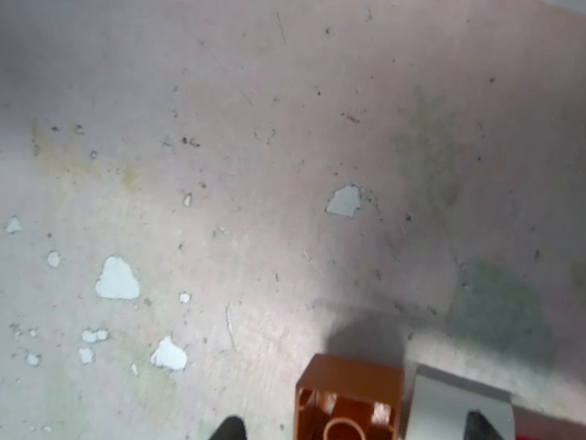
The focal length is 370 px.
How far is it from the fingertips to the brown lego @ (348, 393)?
15 mm

